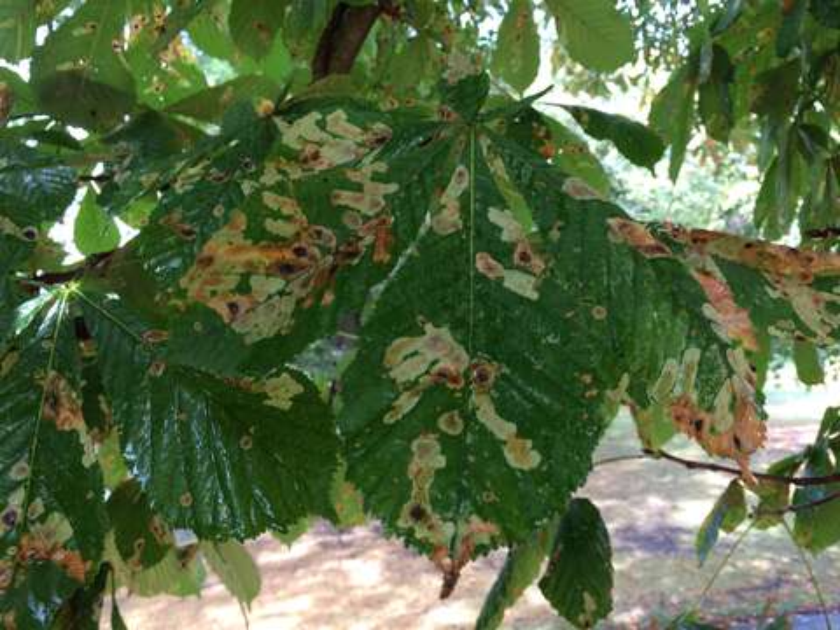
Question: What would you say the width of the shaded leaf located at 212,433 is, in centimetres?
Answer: About 7.9 centimetres, judging by the image.

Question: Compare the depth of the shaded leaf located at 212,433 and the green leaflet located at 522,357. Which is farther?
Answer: The shaded leaf, by depth.

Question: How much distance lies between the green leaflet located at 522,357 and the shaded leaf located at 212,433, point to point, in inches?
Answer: roughly 6.0 inches

